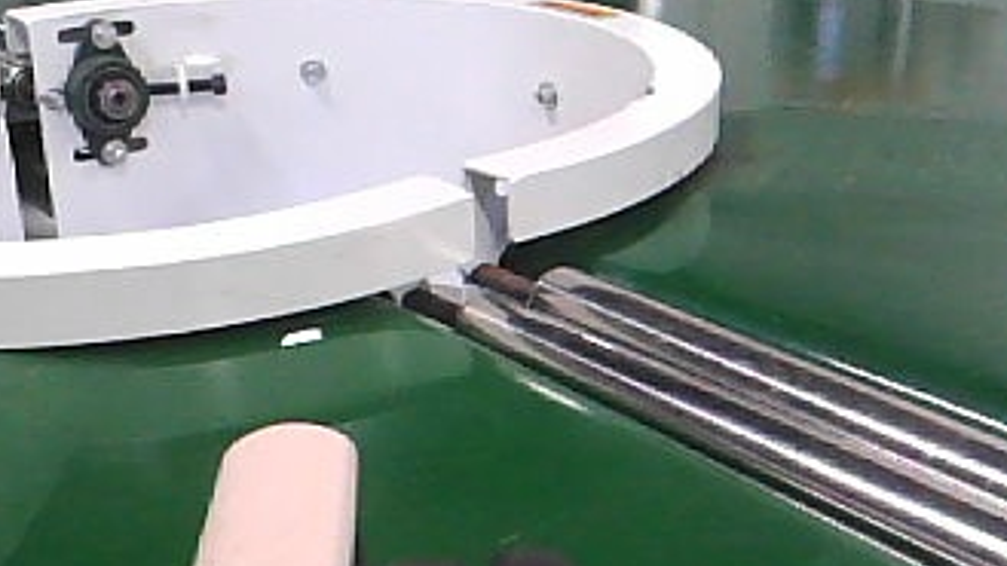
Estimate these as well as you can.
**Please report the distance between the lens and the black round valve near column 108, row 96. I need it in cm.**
110.2 cm

